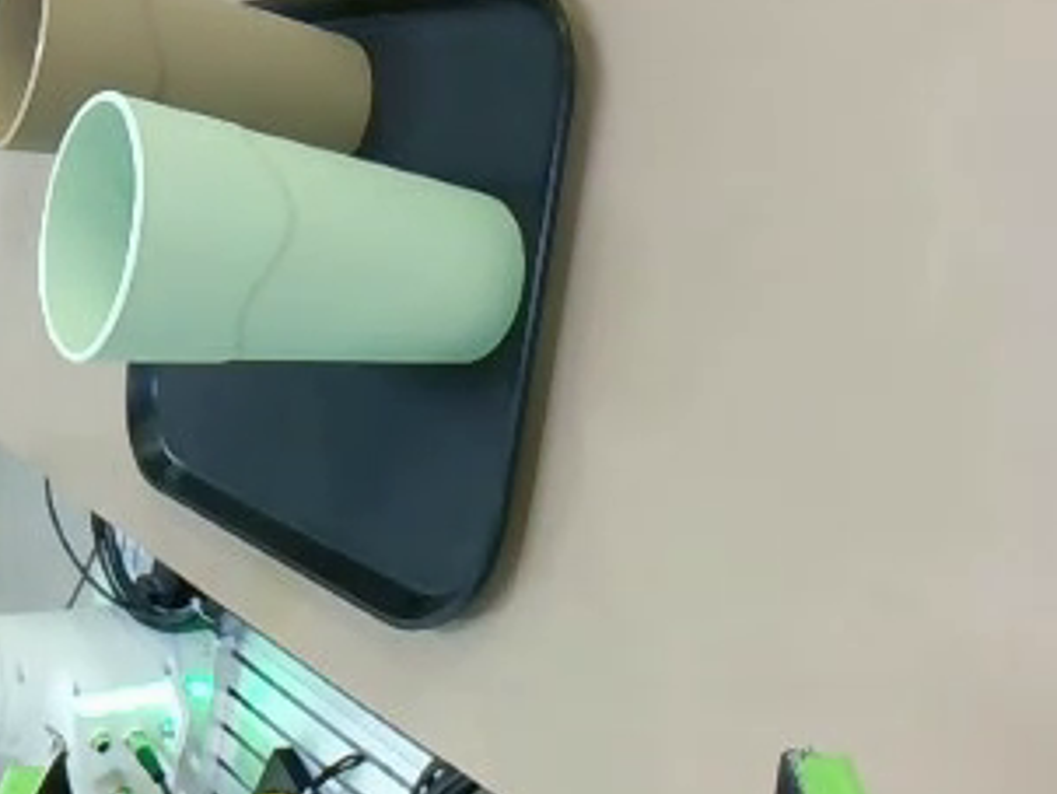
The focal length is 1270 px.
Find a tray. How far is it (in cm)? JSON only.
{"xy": [362, 473], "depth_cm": 54.8}
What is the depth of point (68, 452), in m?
0.835
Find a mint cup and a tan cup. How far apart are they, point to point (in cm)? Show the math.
Mint cup: pixel (204, 239), depth ≈ 37.7 cm
Tan cup: pixel (75, 26), depth ≈ 45.9 cm
Difference across the image ≈ 11.7 cm
Depth difference = 45.9 - 37.7 = 8.2 cm
Total distance = √(difference across the image² + depth difference²) = √(11.7² + 8.2²) = 14.3 cm
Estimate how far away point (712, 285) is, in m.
0.393
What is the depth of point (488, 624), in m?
0.475
